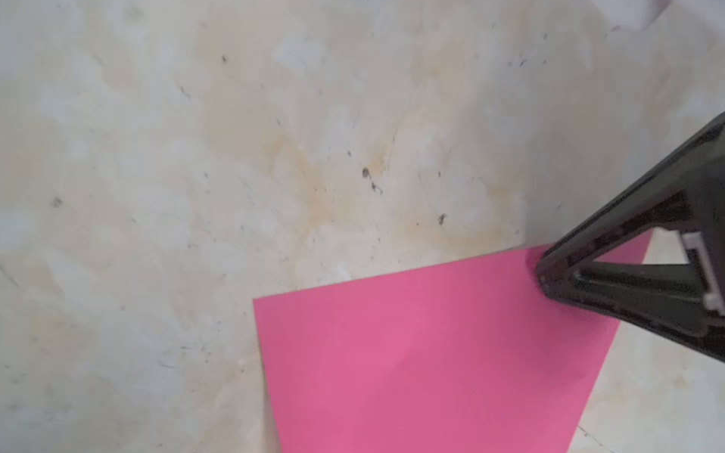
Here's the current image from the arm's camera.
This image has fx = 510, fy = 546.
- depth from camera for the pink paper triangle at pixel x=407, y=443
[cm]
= 18.9
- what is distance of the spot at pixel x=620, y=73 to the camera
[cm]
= 25.7
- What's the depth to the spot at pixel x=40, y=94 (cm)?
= 18.1
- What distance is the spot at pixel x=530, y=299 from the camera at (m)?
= 0.218
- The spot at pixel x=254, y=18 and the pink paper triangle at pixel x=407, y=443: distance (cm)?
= 16.8
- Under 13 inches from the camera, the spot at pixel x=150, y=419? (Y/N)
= Y.
